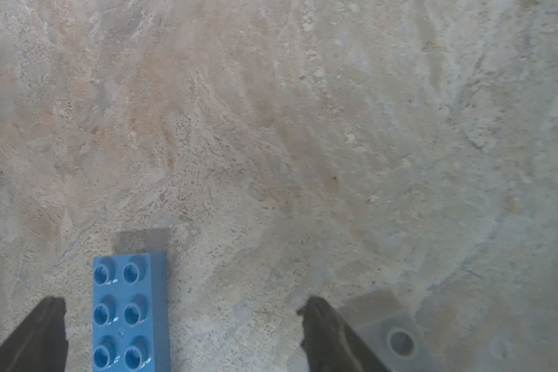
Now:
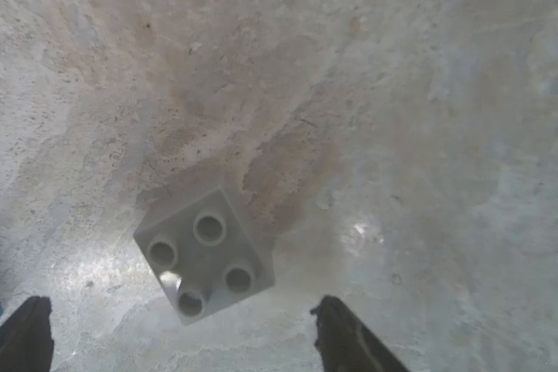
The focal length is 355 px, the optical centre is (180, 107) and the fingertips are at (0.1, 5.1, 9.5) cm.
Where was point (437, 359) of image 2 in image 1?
out of view
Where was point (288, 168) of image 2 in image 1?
[459, 312]
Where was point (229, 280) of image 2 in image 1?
out of view
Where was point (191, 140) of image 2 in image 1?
[366, 271]
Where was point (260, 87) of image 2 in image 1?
[428, 237]
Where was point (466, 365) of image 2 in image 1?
out of view
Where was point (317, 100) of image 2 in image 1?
[482, 256]
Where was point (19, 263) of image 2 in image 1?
[197, 355]
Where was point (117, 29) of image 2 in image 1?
[309, 177]
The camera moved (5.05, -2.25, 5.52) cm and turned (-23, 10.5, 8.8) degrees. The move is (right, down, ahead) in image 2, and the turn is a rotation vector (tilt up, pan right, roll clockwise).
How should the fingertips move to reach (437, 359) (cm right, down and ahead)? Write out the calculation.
Match in image 1: out of view, so can't triangulate
Depth by eye ≈ 11.5 cm
Right of the camera ≈ 8.4 cm
Down from the camera ≈ 7.6 cm
From the fingertips = (right, down, depth) − fingertips = (8.4, 7.6, 11.5) − (0.1, 5.1, 9.5) = (8.3, 2.5, 2.0) cm
If I closed now, would that point be between the fingertips? no
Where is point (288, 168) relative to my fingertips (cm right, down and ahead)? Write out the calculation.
Match in image 1: (459, 312)
Lens distortion: small
Corrected for the turn = (459, 312) rotated by (23, -10.5, -8.8) degrees = (356, 109)
Shift in x = 356 − 288 = 68 px
Pixels from centre = 356 − 180 = 176 px
Depth = (focal length × move right − pixels from centre × move ahead) / shift = (355 × 5.05 − 176 × 5.52) / 68 = (1792.75 − 971.52) / 68 = 821.23 / 68 = 12.1 cm
Right of the camera ≈ 3.7 cm
Down from the camera ≈ 1.9 cm
From the fingertips = (right, down, depth) − fingertips = (3.7, 1.9, 12.1) − (0.1, 5.1, 9.5) = (3.6, -3.2, 2.6) cm
If I closed now, would that point be between the fingertips? no
